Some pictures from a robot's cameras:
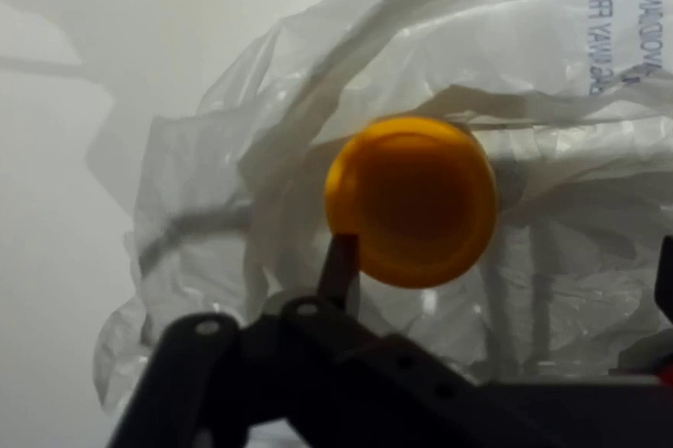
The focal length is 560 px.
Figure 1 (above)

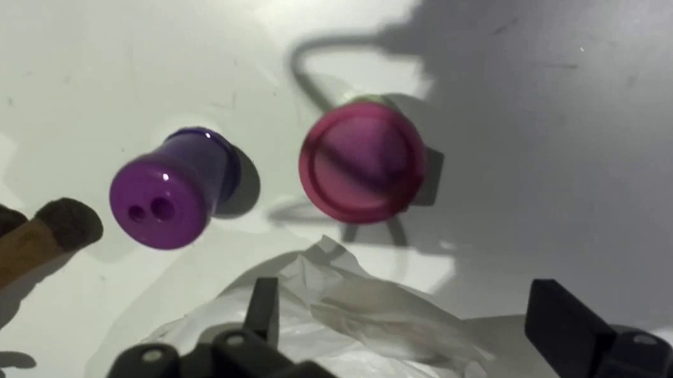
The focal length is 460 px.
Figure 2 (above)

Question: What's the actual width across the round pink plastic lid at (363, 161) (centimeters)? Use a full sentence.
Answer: The width across the round pink plastic lid at (363, 161) works out to 5.1 cm.

